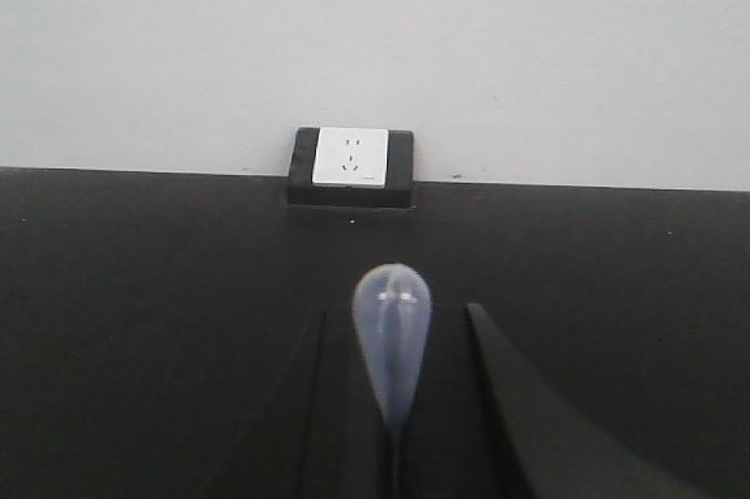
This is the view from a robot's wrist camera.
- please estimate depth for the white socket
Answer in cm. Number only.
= 77.8
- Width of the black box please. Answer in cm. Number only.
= 14.9
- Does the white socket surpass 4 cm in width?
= yes
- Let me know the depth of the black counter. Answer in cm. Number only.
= 59.1
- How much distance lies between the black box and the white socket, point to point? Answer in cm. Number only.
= 6.4
